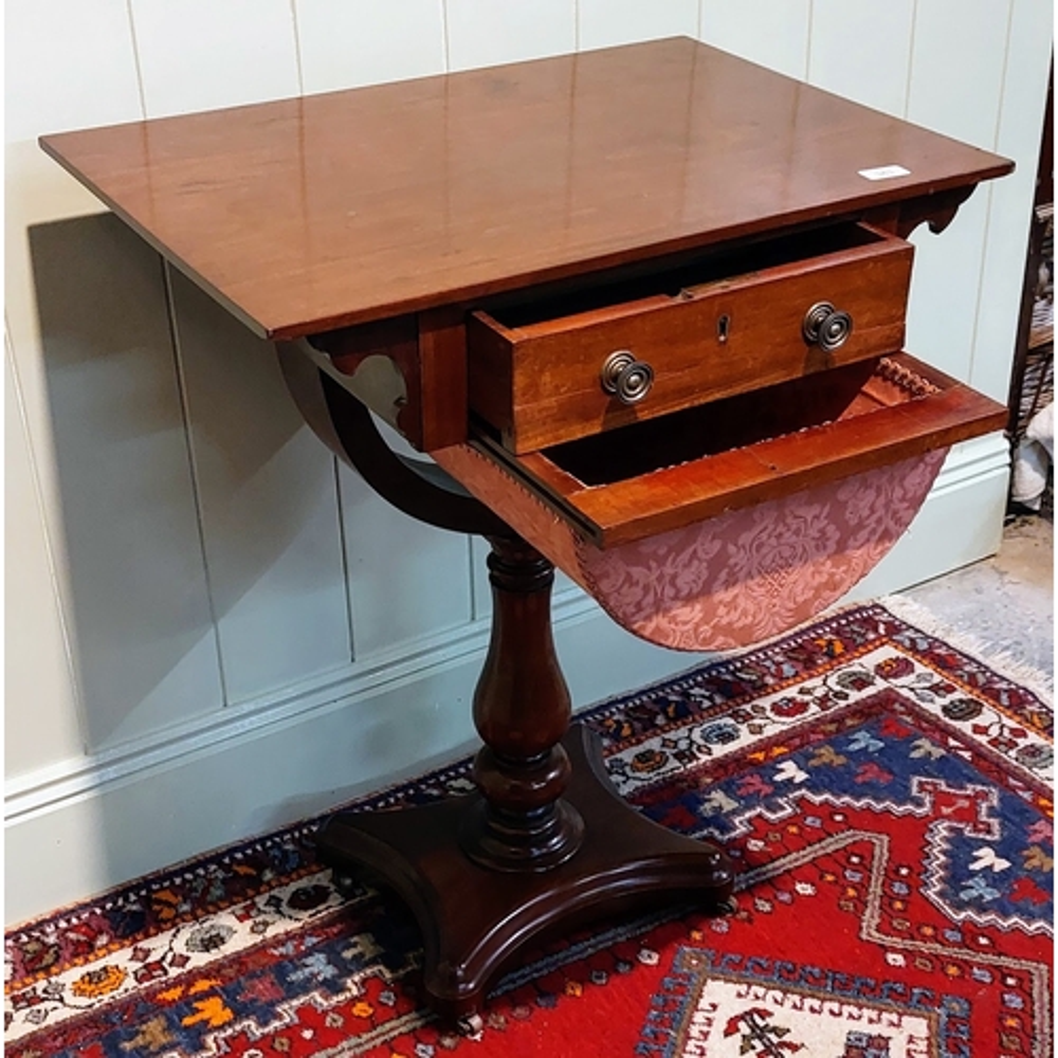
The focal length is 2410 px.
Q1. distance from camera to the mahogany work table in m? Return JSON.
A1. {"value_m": 1.89}

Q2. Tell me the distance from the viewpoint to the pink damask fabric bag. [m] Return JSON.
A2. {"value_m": 1.96}

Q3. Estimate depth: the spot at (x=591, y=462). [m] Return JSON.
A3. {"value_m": 2.23}

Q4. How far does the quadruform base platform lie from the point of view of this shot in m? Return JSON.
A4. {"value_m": 2.35}

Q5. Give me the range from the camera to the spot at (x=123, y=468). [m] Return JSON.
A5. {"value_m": 2.33}

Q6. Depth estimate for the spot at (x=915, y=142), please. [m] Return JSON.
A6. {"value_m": 2.12}

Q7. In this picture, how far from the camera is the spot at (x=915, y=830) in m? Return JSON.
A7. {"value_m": 2.55}

